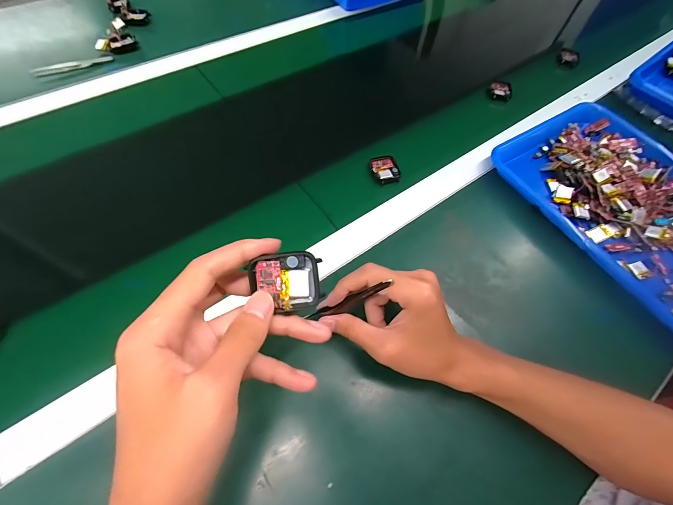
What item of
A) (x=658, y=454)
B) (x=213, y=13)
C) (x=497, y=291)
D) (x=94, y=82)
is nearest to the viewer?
(x=658, y=454)

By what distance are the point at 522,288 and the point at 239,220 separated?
35.5 centimetres

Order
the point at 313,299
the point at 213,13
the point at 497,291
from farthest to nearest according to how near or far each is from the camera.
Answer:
the point at 213,13 > the point at 497,291 > the point at 313,299

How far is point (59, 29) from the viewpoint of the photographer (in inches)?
21.70

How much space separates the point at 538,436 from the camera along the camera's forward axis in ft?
0.92

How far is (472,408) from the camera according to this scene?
29.2 centimetres

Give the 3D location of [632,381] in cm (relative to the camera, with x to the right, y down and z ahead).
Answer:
(43.6, 19.1, 46.5)

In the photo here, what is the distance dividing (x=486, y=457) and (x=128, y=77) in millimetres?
683

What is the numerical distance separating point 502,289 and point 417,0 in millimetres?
706

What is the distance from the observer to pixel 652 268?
14.87 inches

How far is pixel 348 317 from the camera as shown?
0.28m

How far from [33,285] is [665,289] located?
80.8 cm

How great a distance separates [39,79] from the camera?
1.603 feet

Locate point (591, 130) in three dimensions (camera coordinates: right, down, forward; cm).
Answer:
(39.5, -18.9, 49.0)

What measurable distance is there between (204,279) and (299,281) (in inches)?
2.26

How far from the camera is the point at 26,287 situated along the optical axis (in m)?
0.44

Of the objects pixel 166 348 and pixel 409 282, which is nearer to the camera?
pixel 166 348

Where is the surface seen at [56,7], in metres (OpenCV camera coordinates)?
(-0.531, -0.464, 0.597)

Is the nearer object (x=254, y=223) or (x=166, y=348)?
(x=166, y=348)

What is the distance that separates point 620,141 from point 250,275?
1.793 ft

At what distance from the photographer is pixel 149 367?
0.15 meters

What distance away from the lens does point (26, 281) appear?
0.44 meters

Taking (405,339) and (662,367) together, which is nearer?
(405,339)
